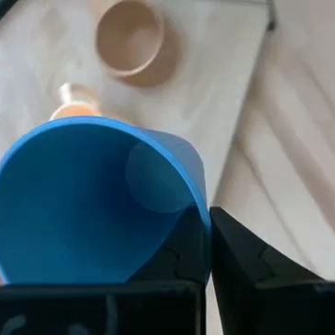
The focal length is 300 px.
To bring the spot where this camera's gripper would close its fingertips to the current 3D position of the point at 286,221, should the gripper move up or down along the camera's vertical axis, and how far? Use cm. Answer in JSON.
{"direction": "down", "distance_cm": 4.5}

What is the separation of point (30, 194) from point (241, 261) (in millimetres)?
90

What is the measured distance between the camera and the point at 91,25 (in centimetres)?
49.0

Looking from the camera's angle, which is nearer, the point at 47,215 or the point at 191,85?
the point at 47,215

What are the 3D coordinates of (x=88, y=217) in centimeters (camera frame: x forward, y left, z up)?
(15.1, 3.9, -2.5)

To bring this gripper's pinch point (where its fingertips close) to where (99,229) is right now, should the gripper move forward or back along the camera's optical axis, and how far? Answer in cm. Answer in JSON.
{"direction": "forward", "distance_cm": 4.4}

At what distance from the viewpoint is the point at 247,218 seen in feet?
1.244

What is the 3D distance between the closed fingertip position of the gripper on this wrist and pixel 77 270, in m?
0.059

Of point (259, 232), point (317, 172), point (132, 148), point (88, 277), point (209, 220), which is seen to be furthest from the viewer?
point (259, 232)

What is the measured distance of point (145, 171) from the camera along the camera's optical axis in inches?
7.18

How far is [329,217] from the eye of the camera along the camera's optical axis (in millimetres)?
341

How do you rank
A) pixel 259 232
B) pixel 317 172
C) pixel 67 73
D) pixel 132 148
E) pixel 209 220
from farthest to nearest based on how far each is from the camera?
pixel 67 73 > pixel 259 232 > pixel 317 172 > pixel 132 148 > pixel 209 220

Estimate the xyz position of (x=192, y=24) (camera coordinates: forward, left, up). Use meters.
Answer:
(0.370, -0.031, 0.176)

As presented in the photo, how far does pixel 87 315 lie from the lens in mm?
36

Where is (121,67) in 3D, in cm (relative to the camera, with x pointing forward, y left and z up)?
(35.8, 5.4, 11.8)

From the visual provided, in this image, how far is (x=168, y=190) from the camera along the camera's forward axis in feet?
0.594

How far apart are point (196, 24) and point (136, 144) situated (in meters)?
0.254

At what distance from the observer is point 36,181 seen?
0.399ft

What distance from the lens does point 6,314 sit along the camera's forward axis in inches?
1.43

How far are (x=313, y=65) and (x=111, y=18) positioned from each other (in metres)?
0.242

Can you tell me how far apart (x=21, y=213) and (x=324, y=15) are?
15.29 inches

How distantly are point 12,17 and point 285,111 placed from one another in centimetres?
52.0

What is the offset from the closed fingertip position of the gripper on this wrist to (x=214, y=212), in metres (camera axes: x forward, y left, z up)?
(-0.009, -0.002, 0.005)

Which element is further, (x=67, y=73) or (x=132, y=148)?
(x=67, y=73)

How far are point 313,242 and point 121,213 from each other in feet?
0.890

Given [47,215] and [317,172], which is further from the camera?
[317,172]

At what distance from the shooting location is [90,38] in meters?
0.490
